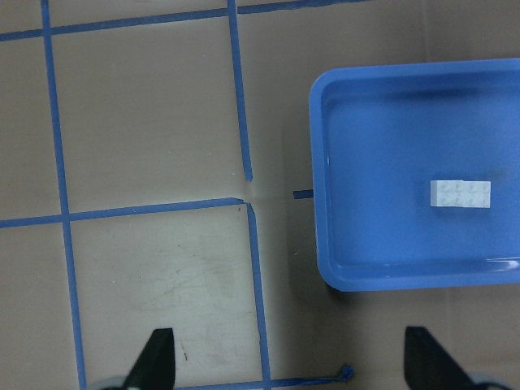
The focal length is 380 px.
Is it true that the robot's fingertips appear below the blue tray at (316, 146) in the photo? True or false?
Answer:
true
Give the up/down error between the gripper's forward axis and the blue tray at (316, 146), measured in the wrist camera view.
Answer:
up by 0.08 m
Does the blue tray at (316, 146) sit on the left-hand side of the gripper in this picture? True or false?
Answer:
false
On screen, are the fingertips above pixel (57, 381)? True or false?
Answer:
true
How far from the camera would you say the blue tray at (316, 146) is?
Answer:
0.45 m
